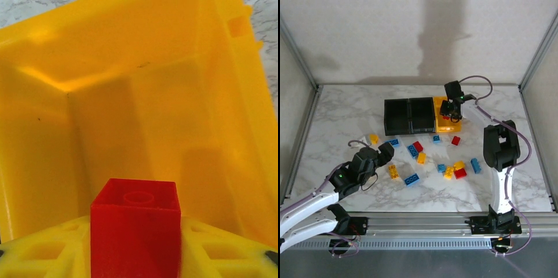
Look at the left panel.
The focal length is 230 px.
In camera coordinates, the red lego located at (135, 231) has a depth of 8 centimeters.
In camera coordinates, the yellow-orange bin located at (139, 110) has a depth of 17 centimeters.
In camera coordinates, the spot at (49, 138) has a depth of 14 centimeters.
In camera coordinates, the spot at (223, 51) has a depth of 10 centimeters.
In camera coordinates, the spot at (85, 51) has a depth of 12 centimeters.
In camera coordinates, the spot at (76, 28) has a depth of 10 centimeters.
